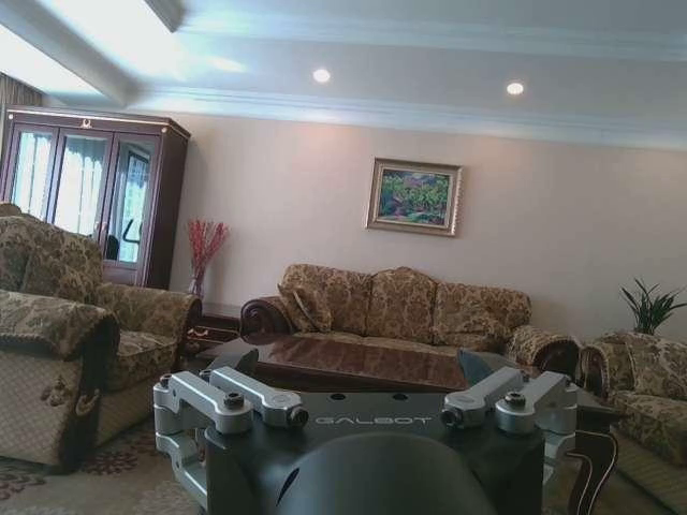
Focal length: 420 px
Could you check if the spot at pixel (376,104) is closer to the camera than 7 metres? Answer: yes
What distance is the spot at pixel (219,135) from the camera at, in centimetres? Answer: Roughly 399.0 centimetres.
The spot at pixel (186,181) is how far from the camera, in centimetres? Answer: 399.4 centimetres from the camera.
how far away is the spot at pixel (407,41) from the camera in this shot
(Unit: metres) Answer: 2.845 metres or so.
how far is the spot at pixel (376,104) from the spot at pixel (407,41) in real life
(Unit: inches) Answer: Approximately 39.7 inches.
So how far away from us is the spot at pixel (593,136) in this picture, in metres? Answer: 3.654 metres from the camera.
